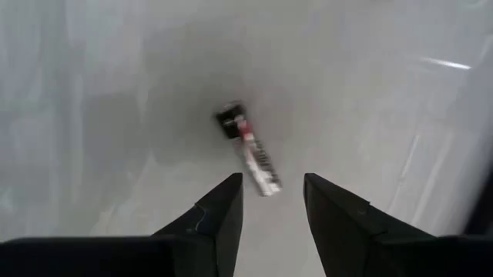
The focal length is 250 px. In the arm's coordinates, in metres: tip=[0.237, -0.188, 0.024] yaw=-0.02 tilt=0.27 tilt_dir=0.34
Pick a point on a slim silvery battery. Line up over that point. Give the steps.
Slim silvery battery: at (249, 150)
Going straight down, the gripper lands at: (259, 166)
Error right in the picture: about -0.005 m
Error up in the picture: about 0.009 m
Picture right, in the arm's axes = (cos(yaw), sin(yaw)) = (cos(-0.02), sin(-0.02)) = (1.000, -0.020)
Picture up, in the arm's axes = (-sin(yaw), cos(yaw)) = (0.020, 1.000)
Move = error right * picture right + error up * picture up = -0.005 * (1.000, -0.020) + 0.009 * (0.020, 1.000) = (-0.005, 0.009) m
Target = tip + move = (0.237, -0.188) + (-0.005, 0.009) = (0.232, -0.179) m
Distance to move = sqrt((-0.005)^2 + 0.009^2) = 0.010 m
Lined up to begin with (within 0.02 m)? 0.010 < 0.02, so yes
